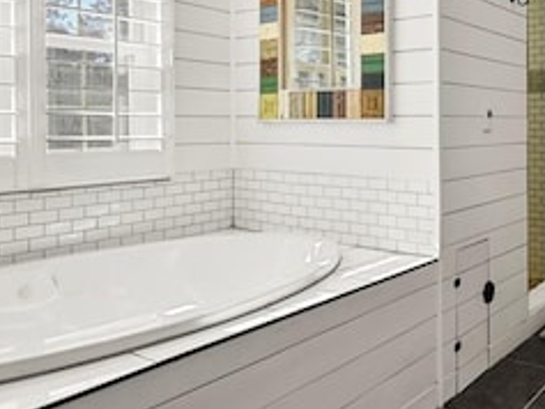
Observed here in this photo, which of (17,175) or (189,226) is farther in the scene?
(189,226)

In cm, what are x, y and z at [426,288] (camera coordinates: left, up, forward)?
(-65, -34, 240)

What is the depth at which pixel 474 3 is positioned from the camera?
2518mm

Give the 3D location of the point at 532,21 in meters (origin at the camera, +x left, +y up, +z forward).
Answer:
(-1.78, 1.25, 3.63)

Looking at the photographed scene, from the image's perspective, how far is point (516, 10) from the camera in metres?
2.86

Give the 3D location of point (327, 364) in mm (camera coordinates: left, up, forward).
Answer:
(-209, -513, 2029)

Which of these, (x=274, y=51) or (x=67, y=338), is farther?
(x=274, y=51)

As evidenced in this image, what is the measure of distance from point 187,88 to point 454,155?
139 centimetres

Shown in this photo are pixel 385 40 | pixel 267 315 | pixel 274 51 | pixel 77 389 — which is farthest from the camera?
pixel 274 51

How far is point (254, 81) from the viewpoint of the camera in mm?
3164

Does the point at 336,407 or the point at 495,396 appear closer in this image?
the point at 336,407

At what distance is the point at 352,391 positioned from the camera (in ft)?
6.98

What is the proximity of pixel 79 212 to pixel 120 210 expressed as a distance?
0.19 meters

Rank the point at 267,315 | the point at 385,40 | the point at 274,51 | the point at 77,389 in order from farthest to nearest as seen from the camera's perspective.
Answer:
the point at 274,51 → the point at 385,40 → the point at 267,315 → the point at 77,389

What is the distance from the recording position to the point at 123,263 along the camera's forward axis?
8.79 feet

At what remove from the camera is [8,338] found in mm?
2319

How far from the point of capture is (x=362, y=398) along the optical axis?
2.16 metres

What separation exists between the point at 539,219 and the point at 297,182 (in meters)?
1.89

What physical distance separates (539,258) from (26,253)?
3028 millimetres

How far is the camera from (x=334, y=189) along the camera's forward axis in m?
2.84

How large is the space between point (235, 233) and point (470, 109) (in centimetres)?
130

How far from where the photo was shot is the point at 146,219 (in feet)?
9.89

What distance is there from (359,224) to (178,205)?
0.94m
